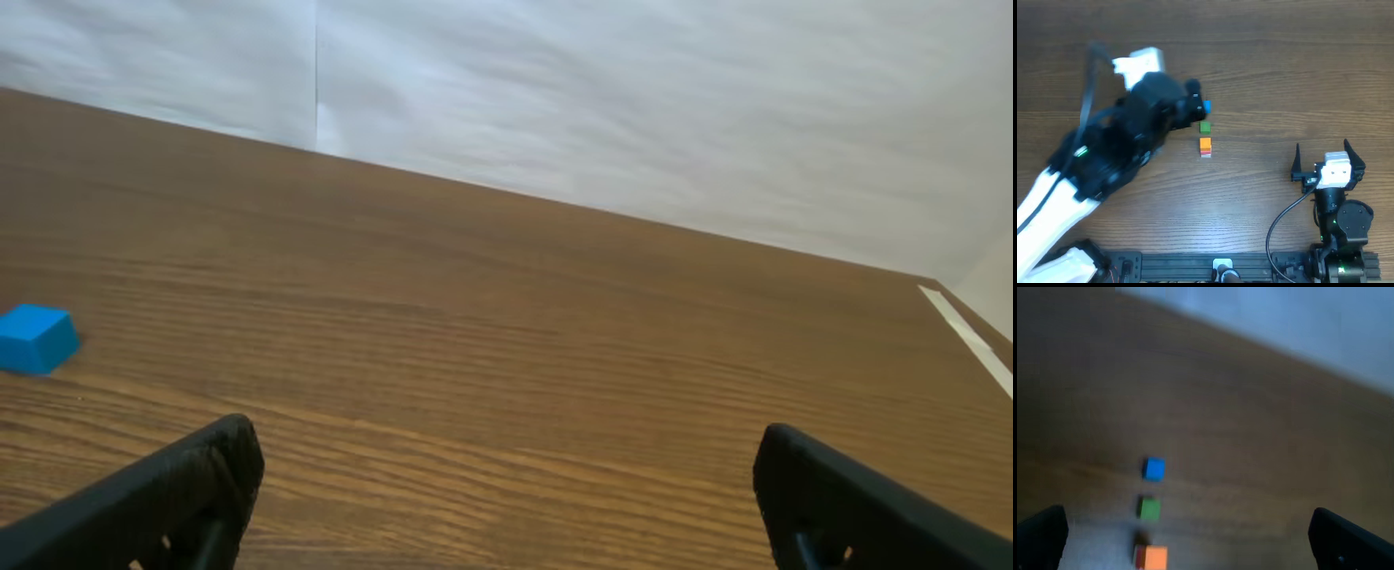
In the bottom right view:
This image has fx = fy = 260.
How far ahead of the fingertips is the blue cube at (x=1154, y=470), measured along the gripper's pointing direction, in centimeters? 25.5 centimeters
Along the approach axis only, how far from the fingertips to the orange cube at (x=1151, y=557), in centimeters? 13.4 centimeters
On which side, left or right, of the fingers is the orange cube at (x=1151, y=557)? left
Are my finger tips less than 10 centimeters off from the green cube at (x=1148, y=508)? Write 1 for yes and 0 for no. 0
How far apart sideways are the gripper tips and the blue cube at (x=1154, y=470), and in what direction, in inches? 2.5 inches to the left
